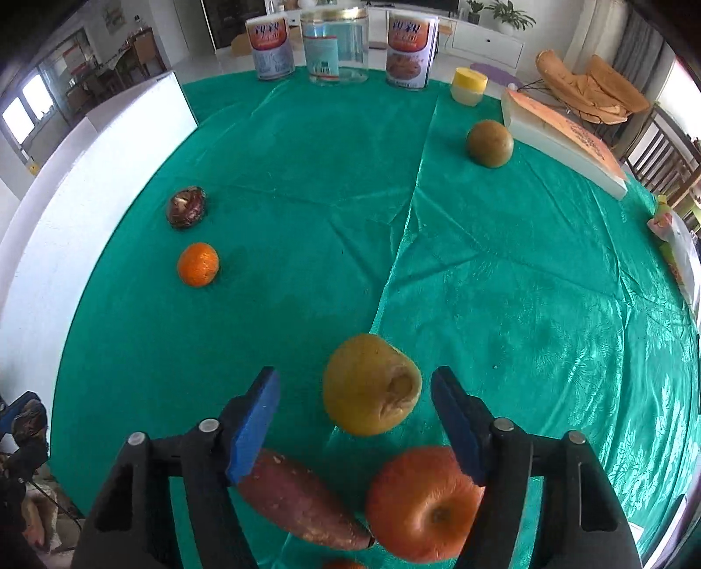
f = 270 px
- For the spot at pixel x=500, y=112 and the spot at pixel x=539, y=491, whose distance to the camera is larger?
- Farther: the spot at pixel x=500, y=112
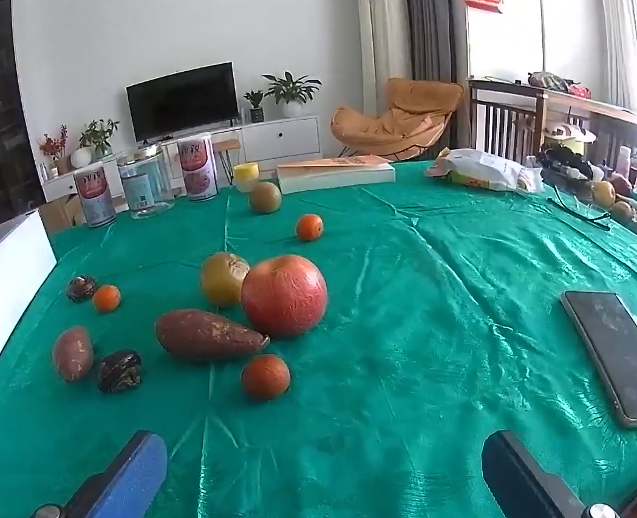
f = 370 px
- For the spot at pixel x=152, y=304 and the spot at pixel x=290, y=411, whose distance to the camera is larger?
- Farther: the spot at pixel x=152, y=304
